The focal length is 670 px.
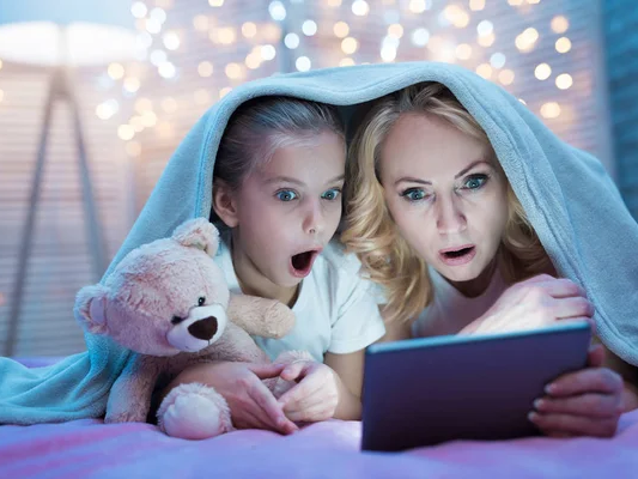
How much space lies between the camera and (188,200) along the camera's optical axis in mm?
1211

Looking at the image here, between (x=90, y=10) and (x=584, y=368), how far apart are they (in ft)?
6.02

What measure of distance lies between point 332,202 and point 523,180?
1.12 ft

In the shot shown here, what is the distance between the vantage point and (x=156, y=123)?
2900 mm

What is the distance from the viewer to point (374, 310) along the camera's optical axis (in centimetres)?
136

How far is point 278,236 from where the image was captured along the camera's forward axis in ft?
3.89

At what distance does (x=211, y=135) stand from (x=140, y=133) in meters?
1.86

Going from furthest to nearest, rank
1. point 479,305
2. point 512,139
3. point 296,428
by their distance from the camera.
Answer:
point 479,305 > point 512,139 > point 296,428

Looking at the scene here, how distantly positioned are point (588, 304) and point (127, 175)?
2273 millimetres

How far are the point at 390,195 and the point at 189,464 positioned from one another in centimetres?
71

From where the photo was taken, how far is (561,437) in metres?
0.85

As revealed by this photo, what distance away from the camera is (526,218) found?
1.29 metres

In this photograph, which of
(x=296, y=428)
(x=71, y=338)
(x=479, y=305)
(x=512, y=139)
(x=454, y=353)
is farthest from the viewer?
(x=71, y=338)

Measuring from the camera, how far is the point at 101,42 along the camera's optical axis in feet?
7.73

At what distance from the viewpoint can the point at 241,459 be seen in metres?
0.77

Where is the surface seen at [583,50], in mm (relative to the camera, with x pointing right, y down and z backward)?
(1131, -806, -2878)

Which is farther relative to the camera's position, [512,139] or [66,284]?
[66,284]

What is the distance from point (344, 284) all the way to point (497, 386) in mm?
577

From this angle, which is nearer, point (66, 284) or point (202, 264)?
point (202, 264)

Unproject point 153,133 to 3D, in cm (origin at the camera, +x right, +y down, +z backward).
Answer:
(-71, -46, -291)

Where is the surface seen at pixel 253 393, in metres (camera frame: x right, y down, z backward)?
(-0.10, 0.23, -0.98)

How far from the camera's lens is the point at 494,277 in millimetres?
1433

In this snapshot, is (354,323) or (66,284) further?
(66,284)
